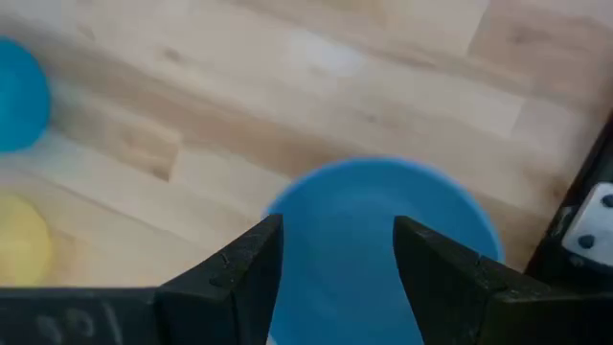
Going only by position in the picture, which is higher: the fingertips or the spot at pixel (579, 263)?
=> the fingertips
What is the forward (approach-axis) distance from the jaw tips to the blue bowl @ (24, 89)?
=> 178 millimeters
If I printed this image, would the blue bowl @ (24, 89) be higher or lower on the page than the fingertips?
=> higher
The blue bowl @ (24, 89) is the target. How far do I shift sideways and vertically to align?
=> left 258 millimeters, then up 31 millimeters
